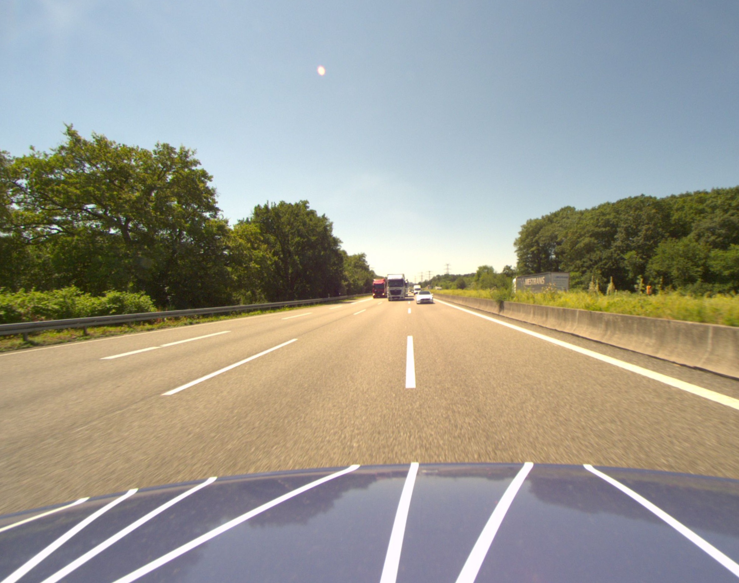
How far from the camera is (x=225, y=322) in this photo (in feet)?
69.2

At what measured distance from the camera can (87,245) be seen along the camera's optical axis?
25541mm

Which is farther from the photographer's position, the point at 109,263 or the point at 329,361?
the point at 109,263

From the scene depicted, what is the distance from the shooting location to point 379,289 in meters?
69.1

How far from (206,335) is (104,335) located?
4034mm

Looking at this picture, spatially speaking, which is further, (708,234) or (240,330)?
(708,234)

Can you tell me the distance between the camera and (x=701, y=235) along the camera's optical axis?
62561mm

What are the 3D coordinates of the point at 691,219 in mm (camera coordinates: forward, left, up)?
(66008, -71877, 16222)

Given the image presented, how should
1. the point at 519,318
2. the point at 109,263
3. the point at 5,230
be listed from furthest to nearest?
the point at 5,230, the point at 109,263, the point at 519,318

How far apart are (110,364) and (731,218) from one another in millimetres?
96205

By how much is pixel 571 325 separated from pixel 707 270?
72.4 m

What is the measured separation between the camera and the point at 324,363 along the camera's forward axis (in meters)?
8.08

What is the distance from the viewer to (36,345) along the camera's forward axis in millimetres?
12753

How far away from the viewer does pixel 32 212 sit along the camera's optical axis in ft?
94.0

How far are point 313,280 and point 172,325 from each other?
32.9 metres

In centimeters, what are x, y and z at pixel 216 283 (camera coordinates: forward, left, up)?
(2816, 1155, 61)

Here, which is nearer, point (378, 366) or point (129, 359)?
point (378, 366)

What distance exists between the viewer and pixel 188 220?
117 feet

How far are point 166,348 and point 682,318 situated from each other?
1391 centimetres

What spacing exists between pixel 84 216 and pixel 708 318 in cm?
4131

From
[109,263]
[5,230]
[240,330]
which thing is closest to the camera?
[240,330]

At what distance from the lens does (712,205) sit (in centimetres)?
6722

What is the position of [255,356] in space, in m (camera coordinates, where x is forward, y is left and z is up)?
(9.39, 2.91, -1.72)
